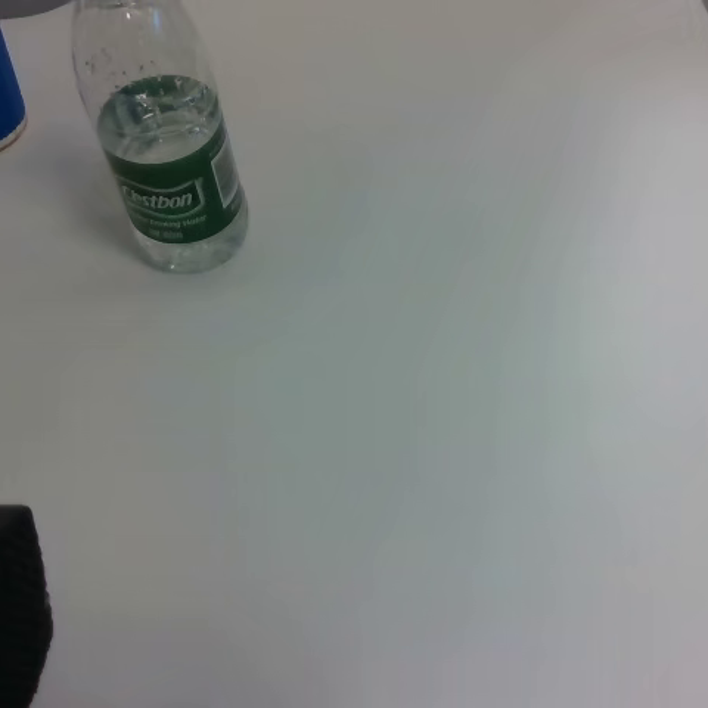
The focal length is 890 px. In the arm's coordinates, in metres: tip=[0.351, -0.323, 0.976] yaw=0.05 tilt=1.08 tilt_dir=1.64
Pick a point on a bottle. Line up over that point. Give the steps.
Bottle: pixel (148, 87)
Going straight down, the gripper lands: below the image
Gap right in the image ≈ -0.112 m
Gap up in the image ≈ 0.281 m
Image right, in the arm's axes = (cos(yaw), sin(yaw)) = (cos(0.05), sin(0.05)) = (0.999, 0.050)
Image up, in the arm's axes = (-sin(yaw), cos(yaw)) = (-0.050, 0.999)
Move = gap right · image right + gap up · image up = -0.112 · (0.999, 0.050) + 0.281 · (-0.050, 0.999) = (-0.126, 0.275) m
New position = tip + move = (0.351, -0.323) + (-0.126, 0.275) = (0.225, -0.048) m
Length of the move = √((-0.126)² + 0.275²) = 0.302 m
Lined up before the move (within 0.02 m)? 0.302 ≥ 0.02, so no
